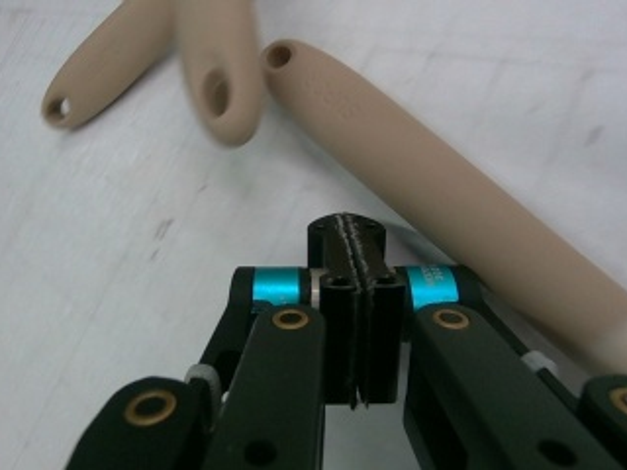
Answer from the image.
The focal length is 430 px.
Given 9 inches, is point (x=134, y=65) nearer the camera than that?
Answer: yes
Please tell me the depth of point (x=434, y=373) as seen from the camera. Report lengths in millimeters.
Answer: roughly 63 millimeters
